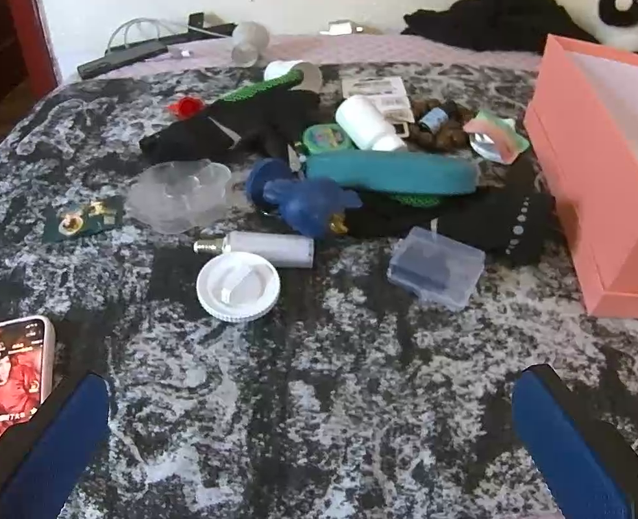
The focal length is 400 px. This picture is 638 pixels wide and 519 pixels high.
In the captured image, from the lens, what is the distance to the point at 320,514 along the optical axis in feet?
0.754

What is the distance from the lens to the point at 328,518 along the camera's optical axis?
0.228 m

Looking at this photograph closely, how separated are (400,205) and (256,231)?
131mm

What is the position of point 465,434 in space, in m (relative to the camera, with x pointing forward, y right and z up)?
(0.262, 0.097, -0.117)

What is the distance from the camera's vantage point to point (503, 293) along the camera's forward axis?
342mm

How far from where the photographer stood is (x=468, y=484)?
239 mm

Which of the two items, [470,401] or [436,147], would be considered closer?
[470,401]

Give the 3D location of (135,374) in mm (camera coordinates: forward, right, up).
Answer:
(290, -132, -86)

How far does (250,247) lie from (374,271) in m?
0.103

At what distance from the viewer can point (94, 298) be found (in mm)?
335

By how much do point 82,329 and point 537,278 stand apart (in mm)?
387

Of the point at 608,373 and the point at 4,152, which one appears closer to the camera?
the point at 608,373

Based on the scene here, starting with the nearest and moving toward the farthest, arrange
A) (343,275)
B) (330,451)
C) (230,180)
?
(330,451), (343,275), (230,180)

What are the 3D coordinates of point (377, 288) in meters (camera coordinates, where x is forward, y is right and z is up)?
(0.346, 0.046, -0.024)

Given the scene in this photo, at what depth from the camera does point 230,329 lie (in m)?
0.320

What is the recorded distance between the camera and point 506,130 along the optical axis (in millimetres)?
447

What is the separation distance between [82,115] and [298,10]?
0.464 metres

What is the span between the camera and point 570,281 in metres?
0.346

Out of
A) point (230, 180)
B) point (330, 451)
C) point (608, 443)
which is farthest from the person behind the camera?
point (230, 180)

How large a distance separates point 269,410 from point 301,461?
0.042m

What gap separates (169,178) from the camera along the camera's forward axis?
430 mm

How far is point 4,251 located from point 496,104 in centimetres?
62.6

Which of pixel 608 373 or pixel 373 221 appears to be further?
pixel 373 221
